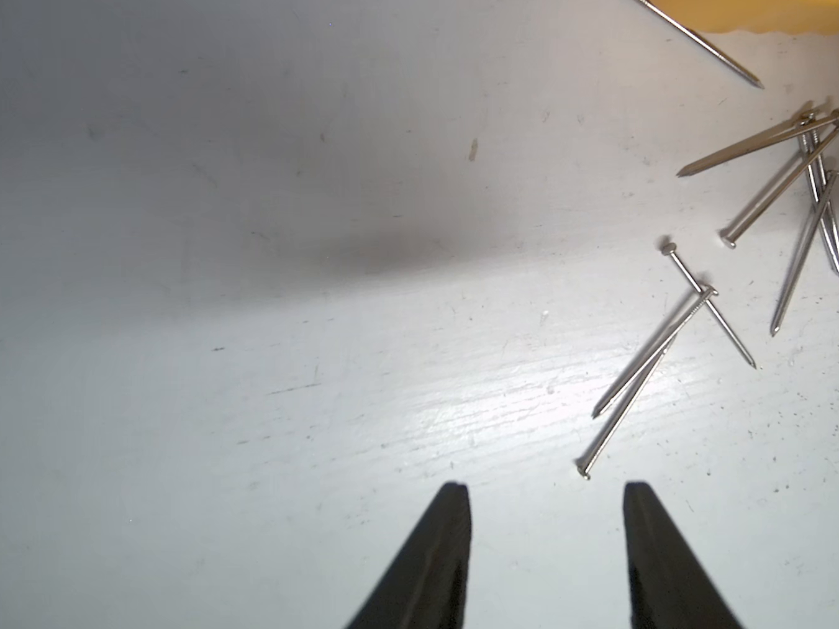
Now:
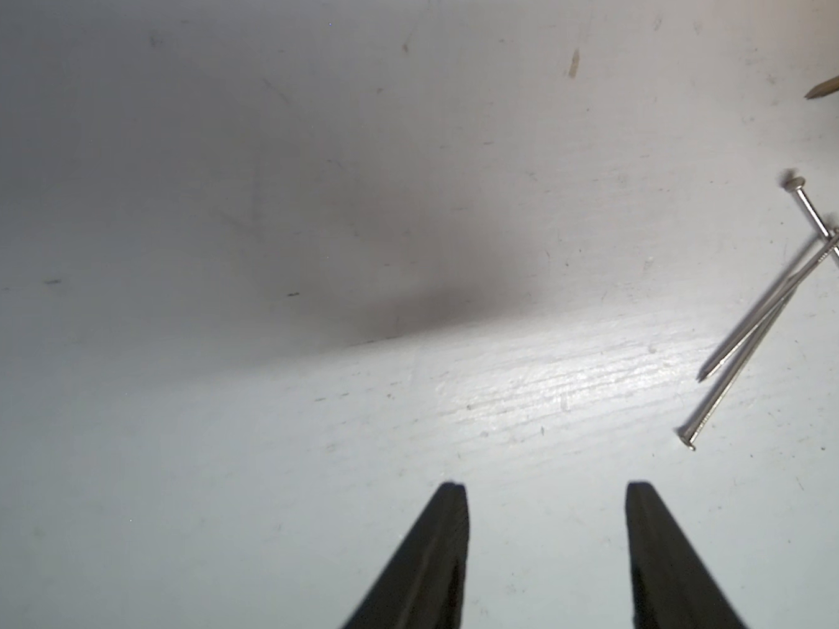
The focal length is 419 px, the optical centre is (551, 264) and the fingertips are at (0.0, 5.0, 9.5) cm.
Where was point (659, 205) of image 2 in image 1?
[552, 267]
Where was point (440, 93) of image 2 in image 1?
[354, 174]
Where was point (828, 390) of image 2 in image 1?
[710, 423]
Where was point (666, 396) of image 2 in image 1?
[564, 431]
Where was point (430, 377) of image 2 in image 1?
[347, 420]
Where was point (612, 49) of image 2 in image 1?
[506, 137]
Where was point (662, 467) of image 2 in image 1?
[563, 495]
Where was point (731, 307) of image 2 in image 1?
[620, 353]
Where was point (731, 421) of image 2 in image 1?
[624, 452]
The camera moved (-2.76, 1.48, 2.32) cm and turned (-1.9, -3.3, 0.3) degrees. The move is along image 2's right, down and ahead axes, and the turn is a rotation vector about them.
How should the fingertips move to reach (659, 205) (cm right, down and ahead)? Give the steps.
Match in image 1: (552, 267)
Lens distortion: small
With the camera's turn undone = (552, 267) rotated by (1.9, 3.3, -0.3) degrees = (576, 253)
Parallax in x = 576 - 659 = -83 px
Pixels from centre = 576 - 551 = 25 px
Depth = (focal length * move right - pixels from centre * move ahead) / parallax = (419 * (-2.76) - 25 * 2.32) / (-83) = (-1156.44 - 58) / (-83) = -1214.44 / (-83) = 14.6 cm
Right of the camera: about 3.8 cm
Down from the camera: about -1.9 cm
Offset = (right, down, depth) - fingertips = (3.8, -1.9, 14.6) - (0.0, 5.0, 9.5) = (3.8, -6.9, 5.1) cm
If I closed now, would that point be between the fingertips? no
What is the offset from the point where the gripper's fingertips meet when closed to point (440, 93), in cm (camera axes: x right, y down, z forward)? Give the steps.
Match in image 1: (354, 174)
Lens distortion: small
With the camera's turn undone = (354, 174) rotated by (1.9, 3.3, -0.3) degrees = (381, 163)
Parallax in y = 163 - 93 = 70 px
Pixels from centre = 163 - 264 = -101 px
Depth = (focal length * move down - pixels from centre * move ahead) / parallax = (419 * 1.48 - (-101) * 2.32) / 70 = (620.12 - (-234.32)) / 70 = 854.44 / 70 = 12.2 cm
Right of the camera: about -3.2 cm
Down from the camera: about -4.7 cm
Offset = (right, down, depth) - fingertips = (-3.2, -4.7, 12.2) - (0.0, 5.0, 9.5) = (-3.2, -9.7, 2.7) cm
If I closed now, would that point be between the fingertips? no
